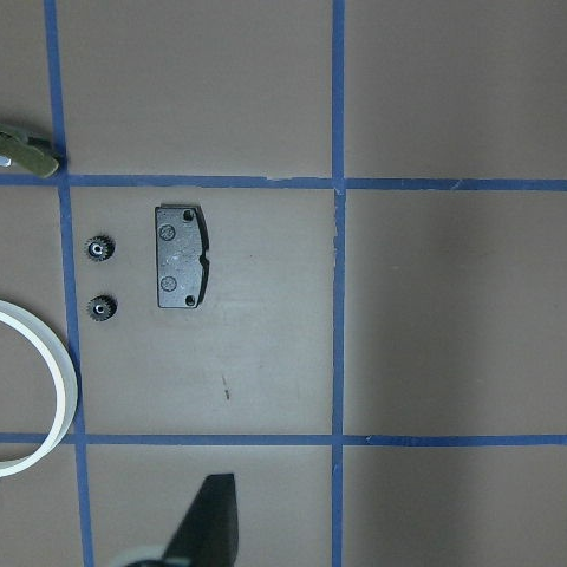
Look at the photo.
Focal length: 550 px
**Say whether the arm needs to shift left or right to align with the gears at pixel (95, 248).**
left

**Which way, up or down in the wrist camera picture, should the jaws move so they point straight at the gears at pixel (95, 248)?**
up

**depth from camera for the gears at pixel (95, 248)**
47.6 cm

